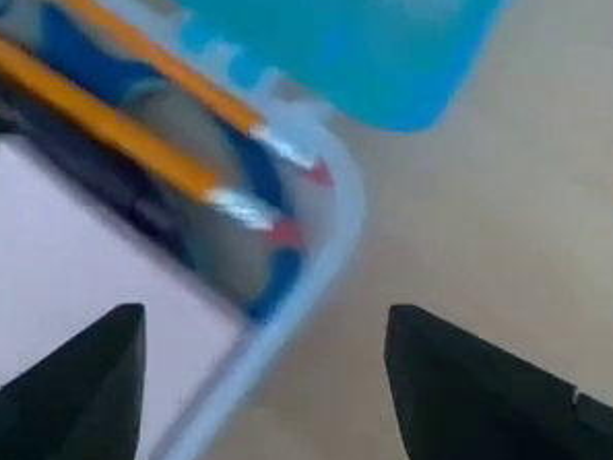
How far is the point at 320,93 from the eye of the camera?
0.172 m

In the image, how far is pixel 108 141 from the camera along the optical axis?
16.7cm

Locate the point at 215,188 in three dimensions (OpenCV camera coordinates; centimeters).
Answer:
(-2.3, -1.0, 16.3)

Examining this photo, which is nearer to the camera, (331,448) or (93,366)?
(93,366)

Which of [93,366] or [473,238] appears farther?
[473,238]

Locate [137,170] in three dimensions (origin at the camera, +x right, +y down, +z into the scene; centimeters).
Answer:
(-4.4, -1.6, 17.0)

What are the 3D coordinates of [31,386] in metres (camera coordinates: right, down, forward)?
(-0.029, 0.017, 0.069)

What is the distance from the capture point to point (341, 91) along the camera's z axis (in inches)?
6.76

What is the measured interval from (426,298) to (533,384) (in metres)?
0.092

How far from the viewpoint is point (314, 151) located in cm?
17.0

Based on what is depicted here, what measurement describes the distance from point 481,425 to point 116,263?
0.107m

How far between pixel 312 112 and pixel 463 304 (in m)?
0.060

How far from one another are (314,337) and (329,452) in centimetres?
3.0

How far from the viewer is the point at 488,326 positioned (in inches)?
6.62

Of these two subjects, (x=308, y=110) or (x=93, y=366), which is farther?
(x=308, y=110)

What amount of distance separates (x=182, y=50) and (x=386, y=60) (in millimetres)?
52

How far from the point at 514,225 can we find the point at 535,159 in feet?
0.053

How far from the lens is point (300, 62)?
0.564 feet

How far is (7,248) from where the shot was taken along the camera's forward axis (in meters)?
0.169

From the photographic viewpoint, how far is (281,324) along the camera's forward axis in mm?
176

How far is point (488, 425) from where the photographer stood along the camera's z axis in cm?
7.9
